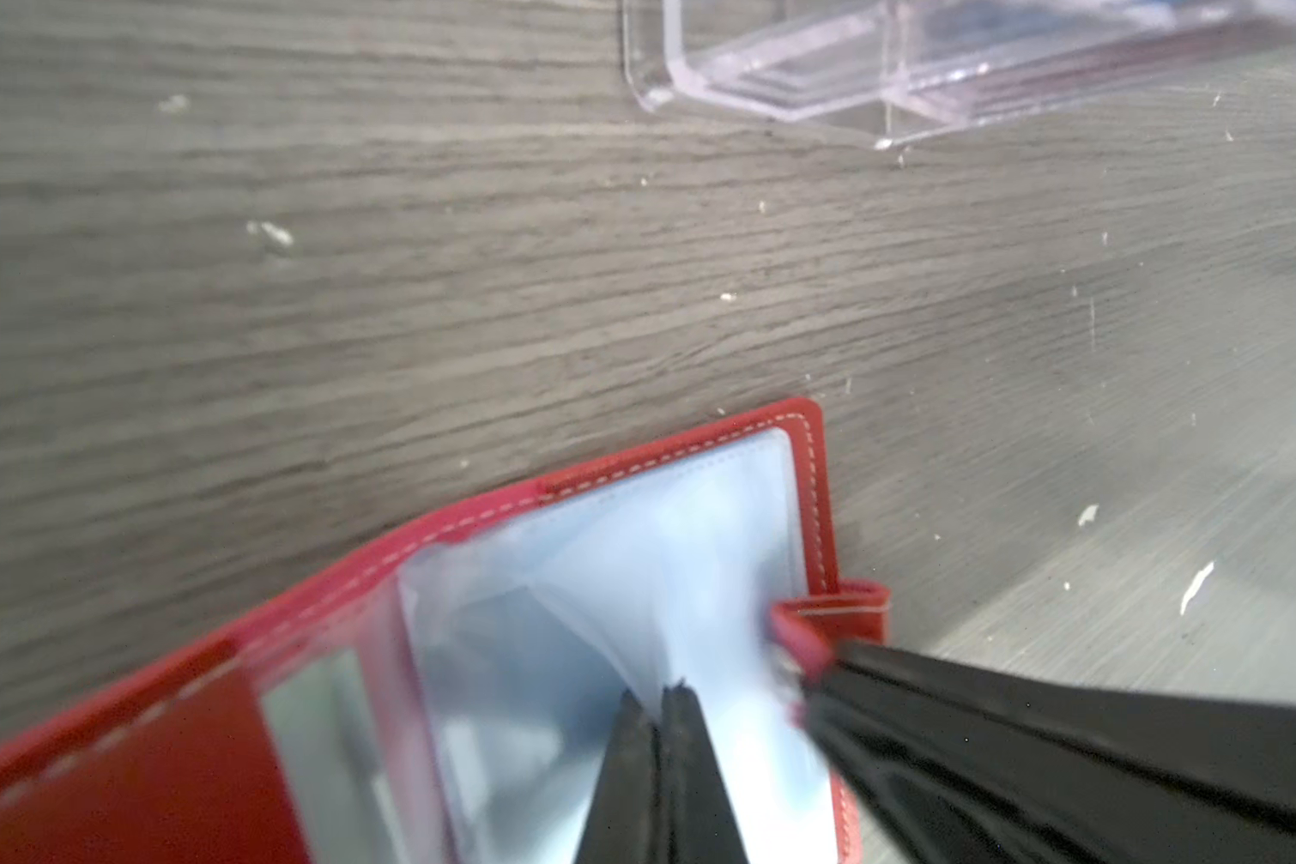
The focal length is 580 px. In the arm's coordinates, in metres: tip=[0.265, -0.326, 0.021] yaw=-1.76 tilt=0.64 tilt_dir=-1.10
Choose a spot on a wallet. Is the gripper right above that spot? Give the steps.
Wallet: pixel (423, 788)
Where the gripper would land: (615, 702)
Error right in the picture ~ -0.033 m
Error up in the picture ~ 0.000 m
Picture right, in the arm's axes = (cos(yaw), sin(yaw)) = (cos(-1.76), sin(-1.76)) = (-0.188, -0.982)
Picture up, in the arm's axes = (-sin(yaw), cos(yaw)) = (0.982, -0.188)
Move = error right * picture right + error up * picture up = -0.033 * (-0.188, -0.982) + 0.000 * (0.982, -0.188) = (0.006, 0.032) m
Goal = tip + move = (0.265, -0.326) + (0.006, 0.032) = (0.271, -0.294) m
Length of the move = sqrt(0.006**2 + 0.032**2) = 0.033 m
Lined up (within 0.02 m)? 0.033 >= 0.02, so no
